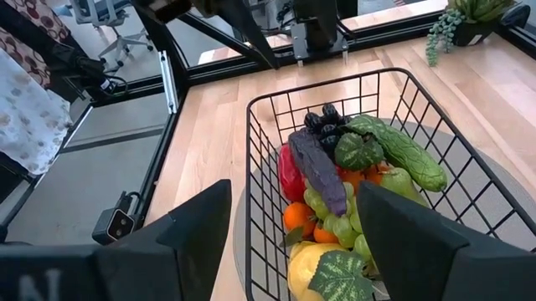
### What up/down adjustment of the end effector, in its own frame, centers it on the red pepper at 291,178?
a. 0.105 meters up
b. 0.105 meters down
b

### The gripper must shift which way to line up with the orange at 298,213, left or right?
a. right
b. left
a

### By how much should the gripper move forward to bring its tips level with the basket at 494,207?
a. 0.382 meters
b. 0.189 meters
b

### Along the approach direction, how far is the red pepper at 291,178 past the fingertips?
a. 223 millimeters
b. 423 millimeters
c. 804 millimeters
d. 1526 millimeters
a

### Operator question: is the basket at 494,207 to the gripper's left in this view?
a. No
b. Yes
a

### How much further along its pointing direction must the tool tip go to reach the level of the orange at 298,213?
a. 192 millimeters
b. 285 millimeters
a

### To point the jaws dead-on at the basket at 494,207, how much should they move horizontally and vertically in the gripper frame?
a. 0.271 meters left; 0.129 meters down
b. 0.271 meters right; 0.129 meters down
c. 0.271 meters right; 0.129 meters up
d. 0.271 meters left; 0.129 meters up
b

